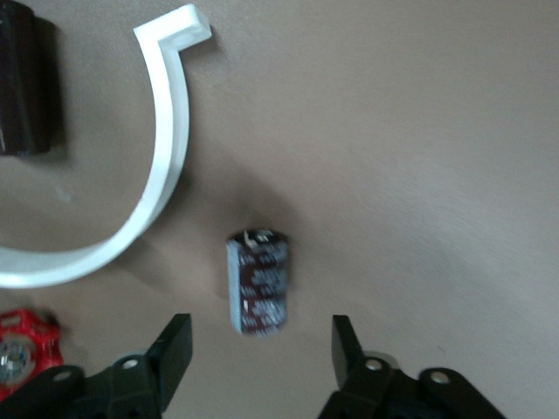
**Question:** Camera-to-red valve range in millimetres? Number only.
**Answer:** 173

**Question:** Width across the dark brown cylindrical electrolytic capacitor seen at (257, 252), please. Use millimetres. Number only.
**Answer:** 28

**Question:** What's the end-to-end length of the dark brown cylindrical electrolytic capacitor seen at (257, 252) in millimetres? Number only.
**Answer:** 52

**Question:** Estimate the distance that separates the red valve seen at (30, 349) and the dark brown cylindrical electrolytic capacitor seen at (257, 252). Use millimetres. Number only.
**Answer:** 132

